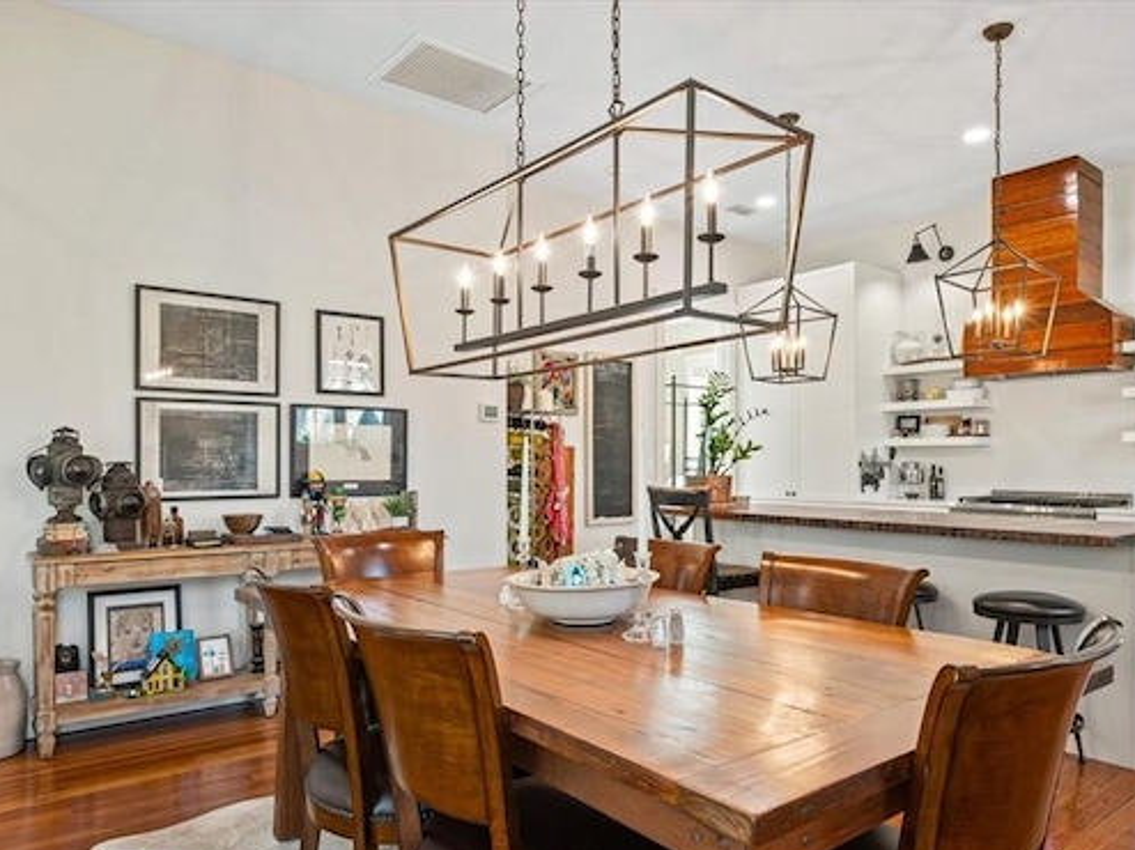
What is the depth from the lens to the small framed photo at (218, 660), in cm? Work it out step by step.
Opposite edges: (215, 634), (215, 679)
Physical size across the line of sight ~ 21.8 cm
Size in pixels = 679 - 634 = 45 px
Focal length ~ 810 px
Distance = focal length * physical size / size in pixels = 810 * 21.8 / 45 = 392.4 cm
